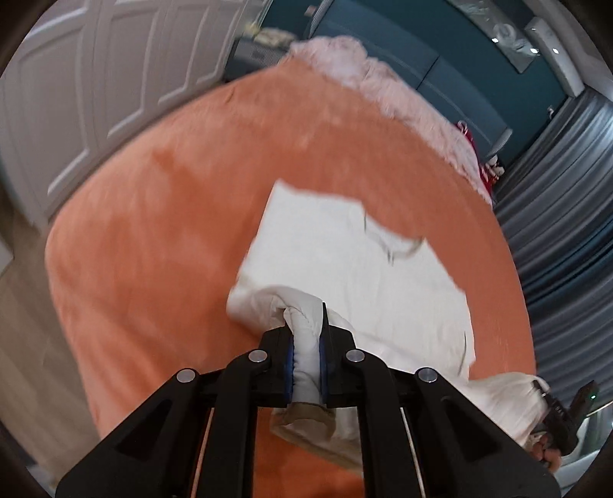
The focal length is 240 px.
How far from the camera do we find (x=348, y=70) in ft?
3.520

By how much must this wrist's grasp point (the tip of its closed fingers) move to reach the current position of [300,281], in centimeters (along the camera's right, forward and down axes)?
(-0.8, 15.9, 0.5)

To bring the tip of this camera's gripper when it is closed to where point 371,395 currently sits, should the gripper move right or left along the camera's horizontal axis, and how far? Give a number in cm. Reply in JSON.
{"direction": "right", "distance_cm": 1.9}

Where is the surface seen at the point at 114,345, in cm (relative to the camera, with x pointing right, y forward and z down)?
(-21.9, 18.5, 11.0)

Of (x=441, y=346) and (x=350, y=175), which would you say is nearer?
(x=441, y=346)

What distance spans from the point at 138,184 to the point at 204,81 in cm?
143.1

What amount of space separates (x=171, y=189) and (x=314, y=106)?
64.2 cm

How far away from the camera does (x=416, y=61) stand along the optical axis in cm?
119.7

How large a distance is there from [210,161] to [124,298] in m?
0.284

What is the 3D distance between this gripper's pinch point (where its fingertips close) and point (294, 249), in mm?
187

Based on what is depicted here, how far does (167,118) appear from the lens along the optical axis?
1.312 ft

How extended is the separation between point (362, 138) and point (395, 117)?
63.5cm

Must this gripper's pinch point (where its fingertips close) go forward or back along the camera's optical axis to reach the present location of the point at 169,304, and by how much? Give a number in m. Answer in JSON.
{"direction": "forward", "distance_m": 0.115}

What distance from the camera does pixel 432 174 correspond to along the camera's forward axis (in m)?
0.940

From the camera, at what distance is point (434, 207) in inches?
29.25

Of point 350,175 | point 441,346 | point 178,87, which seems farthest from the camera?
point 178,87

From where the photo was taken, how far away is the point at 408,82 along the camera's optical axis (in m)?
1.328

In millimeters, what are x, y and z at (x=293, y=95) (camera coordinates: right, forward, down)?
(-49, 728, -558)

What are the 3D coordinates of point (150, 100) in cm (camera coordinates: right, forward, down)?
(-80.6, 83.6, -76.5)

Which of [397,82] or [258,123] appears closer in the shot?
[258,123]

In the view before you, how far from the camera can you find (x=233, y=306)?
9.61 inches

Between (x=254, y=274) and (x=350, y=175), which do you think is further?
(x=350, y=175)

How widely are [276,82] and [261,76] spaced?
0.216 ft

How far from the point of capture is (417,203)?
26.96 inches

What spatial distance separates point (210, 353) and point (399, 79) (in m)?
1.720

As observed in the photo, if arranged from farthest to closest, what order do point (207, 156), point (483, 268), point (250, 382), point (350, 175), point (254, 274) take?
point (483, 268) > point (350, 175) > point (207, 156) > point (254, 274) > point (250, 382)

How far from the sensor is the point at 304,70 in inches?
39.43
